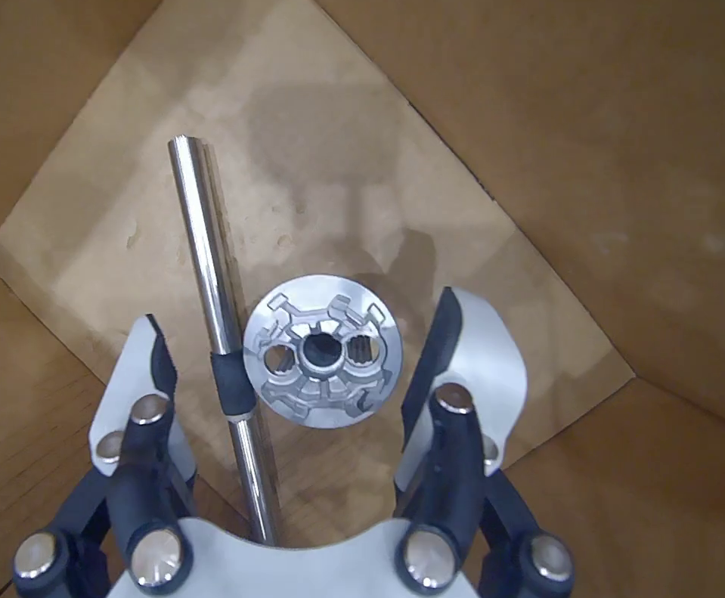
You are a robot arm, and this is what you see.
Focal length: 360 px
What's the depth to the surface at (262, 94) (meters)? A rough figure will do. 0.16 m
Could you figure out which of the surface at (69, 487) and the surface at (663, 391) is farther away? The surface at (663, 391)
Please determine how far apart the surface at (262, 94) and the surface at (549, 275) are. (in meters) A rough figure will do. 0.16 m
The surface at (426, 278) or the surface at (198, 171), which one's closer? The surface at (198, 171)
